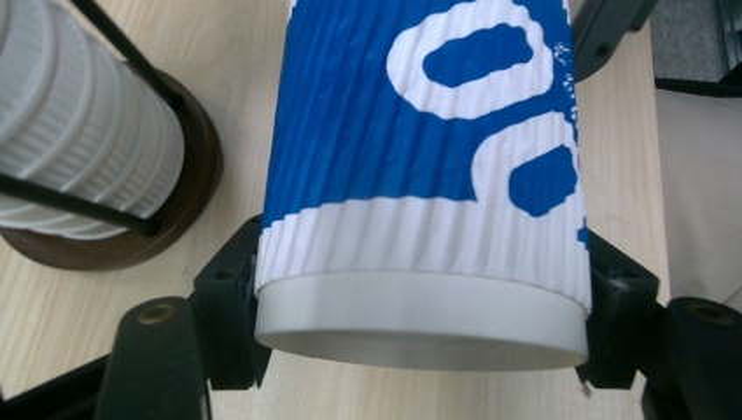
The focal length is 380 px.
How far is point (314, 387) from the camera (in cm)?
16.9
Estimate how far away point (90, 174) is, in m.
0.13
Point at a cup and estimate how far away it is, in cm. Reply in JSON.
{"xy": [420, 175], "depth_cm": 5.4}
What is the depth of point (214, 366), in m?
0.07
